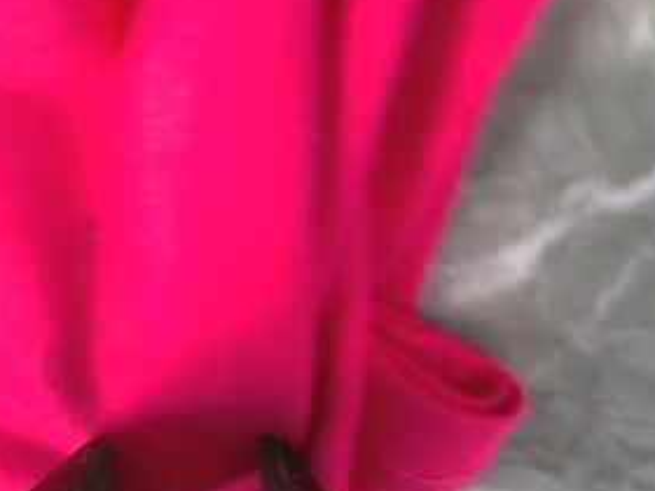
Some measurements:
### Tell me the distance between the camera and the spot at (127,33). No need to be exact.
117 mm

### depth of the spot at (550,38)
No need to be exact.
116 mm

### How far away does the spot at (33,241) sit from the point where this was shot? No need to be exact.
129 mm

### Camera-to-spot at (66,377) range? No need to be exact.
136 mm

### Could you estimate how far the spot at (277,160) is from the camera? No need to be exact.
116 mm

### How far away from the viewer does the spot at (132,365) sit? No need to be exact.
134 mm

### How far is the spot at (33,40) from me, looking through this camera? No need to be exact.
117 mm

### what's the real distance the spot at (33,40) to the spot at (33,241)
No need to be exact.
29 mm

